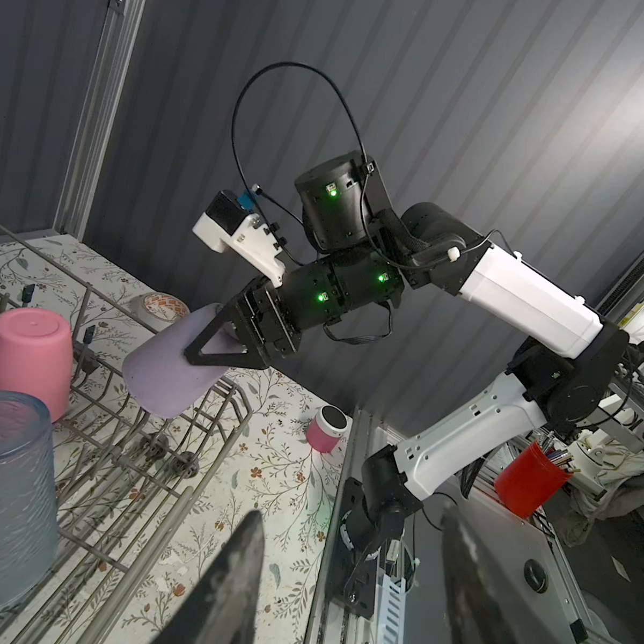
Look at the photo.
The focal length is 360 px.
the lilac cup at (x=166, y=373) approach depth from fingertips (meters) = 0.230
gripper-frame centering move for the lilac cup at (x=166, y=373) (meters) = 0.175 to the left and 0.109 down
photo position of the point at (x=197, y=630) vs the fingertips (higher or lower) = lower
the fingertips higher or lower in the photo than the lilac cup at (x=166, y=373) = lower
